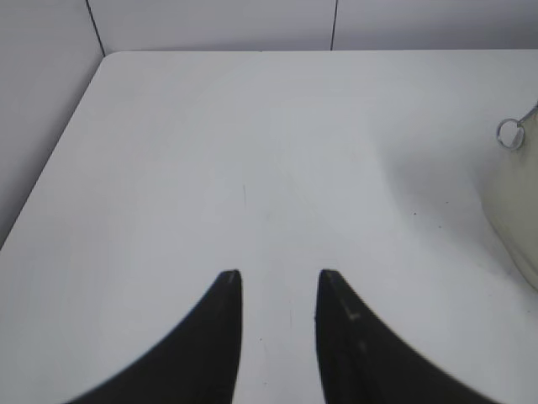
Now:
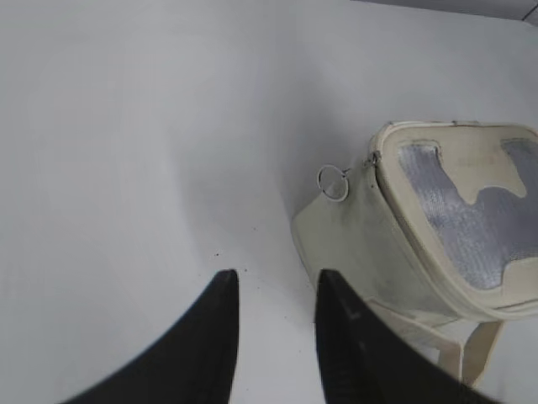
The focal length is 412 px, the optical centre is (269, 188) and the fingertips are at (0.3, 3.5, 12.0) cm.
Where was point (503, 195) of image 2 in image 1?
out of view
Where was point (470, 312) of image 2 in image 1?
out of view
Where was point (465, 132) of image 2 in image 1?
out of view
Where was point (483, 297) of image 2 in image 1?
out of view
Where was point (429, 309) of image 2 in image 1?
out of view
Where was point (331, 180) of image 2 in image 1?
[509, 133]
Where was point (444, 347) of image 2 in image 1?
out of view
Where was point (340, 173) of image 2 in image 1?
[516, 124]
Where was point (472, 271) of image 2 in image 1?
out of view
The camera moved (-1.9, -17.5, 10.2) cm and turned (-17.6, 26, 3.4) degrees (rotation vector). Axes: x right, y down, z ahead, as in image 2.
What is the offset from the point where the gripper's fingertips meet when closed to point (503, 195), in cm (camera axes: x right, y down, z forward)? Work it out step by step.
In image 1: out of view, so can't triangulate
Depth ≈ 31.5 cm
Right of the camera ≈ 17.7 cm
Down from the camera ≈ 0.6 cm
From the fingertips = (right, down, depth) - fingertips = (17.7, 0.6, 31.5) - (0.3, 3.5, 12.0) = (17.4, -2.9, 19.5) cm
Between the fingers? no
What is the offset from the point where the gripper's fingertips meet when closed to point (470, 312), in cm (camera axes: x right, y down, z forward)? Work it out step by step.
In image 1: out of view, so can't triangulate
Depth ≈ 26.4 cm
Right of the camera ≈ 12.7 cm
Down from the camera ≈ 7.9 cm
From the fingertips = (right, down, depth) - fingertips = (12.7, 7.9, 26.4) - (0.3, 3.5, 12.0) = (12.4, 4.4, 14.4) cm
Between the fingers? no
